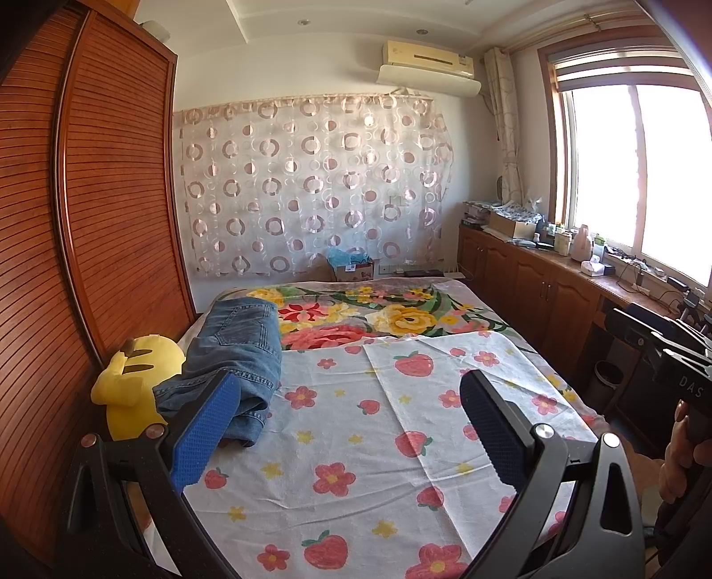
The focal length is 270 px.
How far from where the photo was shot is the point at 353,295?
1.404m

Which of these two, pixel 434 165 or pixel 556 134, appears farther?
pixel 434 165

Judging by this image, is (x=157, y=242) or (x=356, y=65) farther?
(x=356, y=65)

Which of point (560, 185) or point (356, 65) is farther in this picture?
point (356, 65)

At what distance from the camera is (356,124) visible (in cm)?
172.9

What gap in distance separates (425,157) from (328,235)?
980 mm

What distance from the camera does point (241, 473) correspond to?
280 millimetres

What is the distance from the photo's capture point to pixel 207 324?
439mm

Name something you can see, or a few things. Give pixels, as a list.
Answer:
- wardrobe [89,223]

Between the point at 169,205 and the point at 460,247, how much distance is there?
2.099 meters

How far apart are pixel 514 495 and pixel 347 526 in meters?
0.203

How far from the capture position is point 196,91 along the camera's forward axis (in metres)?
1.423

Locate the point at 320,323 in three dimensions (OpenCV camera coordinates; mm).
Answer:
(-126, 96, 1167)

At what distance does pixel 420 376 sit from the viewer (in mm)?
459

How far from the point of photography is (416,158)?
1864 mm

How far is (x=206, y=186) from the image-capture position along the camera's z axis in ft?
5.687

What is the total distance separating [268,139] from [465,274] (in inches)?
73.82

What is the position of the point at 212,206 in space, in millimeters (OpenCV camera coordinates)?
(-1031, -702, 1804)
